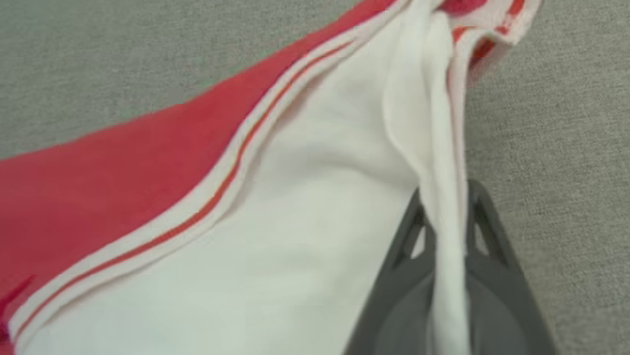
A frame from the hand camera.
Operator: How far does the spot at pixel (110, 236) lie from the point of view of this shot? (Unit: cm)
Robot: The camera sees the spot at pixel (110, 236) at a depth of 17.8 cm.
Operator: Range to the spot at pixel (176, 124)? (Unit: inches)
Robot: The range from the camera to the spot at pixel (176, 124) is 7.8 in.
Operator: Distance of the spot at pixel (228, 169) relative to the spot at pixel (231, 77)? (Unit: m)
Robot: In the real scene, the spot at pixel (231, 77) and the spot at pixel (228, 169) are separated by 0.058 m, point to point.
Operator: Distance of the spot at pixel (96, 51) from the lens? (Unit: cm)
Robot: The range from the camera to the spot at pixel (96, 51) is 24.7 cm.
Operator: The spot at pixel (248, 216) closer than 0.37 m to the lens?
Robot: Yes
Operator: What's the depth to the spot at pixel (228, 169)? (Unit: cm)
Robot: Measured from the camera, the spot at pixel (228, 169) is 17.0 cm away.
